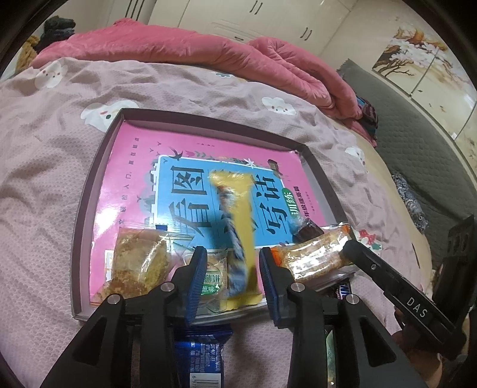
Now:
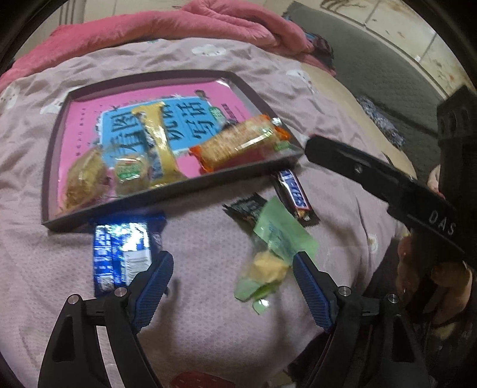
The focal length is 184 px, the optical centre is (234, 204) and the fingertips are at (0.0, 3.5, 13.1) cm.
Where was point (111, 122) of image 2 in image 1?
[172, 177]
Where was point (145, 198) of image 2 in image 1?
[219, 321]
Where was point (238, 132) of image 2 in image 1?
[322, 247]
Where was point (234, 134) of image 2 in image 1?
[318, 248]
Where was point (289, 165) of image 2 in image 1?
[348, 276]
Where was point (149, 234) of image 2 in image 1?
[219, 357]
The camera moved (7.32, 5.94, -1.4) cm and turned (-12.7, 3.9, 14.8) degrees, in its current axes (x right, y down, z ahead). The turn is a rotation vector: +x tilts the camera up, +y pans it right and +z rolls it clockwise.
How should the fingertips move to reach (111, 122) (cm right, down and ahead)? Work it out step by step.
In image 1: (172, 177)
Lens distortion: too large to triangulate
Estimated depth ≈ 18.5 cm
Right of the camera ≈ -16.2 cm
Down from the camera ≈ -10.7 cm
Offset = (right, down, depth) - fingertips = (-16.2, -10.7, 18.5) - (0.0, 3.5, 13.1) = (-16.2, -14.2, 5.4) cm
Between the fingers? no
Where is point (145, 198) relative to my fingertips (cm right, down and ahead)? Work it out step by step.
In image 1: (219, 321)
Lens distortion: too large to triangulate
Estimated depth ≈ 13.7 cm
Right of the camera ≈ -7.3 cm
Down from the camera ≈ -0.5 cm
Offset = (right, down, depth) - fingertips = (-7.3, -0.5, 13.7) - (0.0, 3.5, 13.1) = (-7.3, -4.0, 0.6) cm
Between the fingers? no
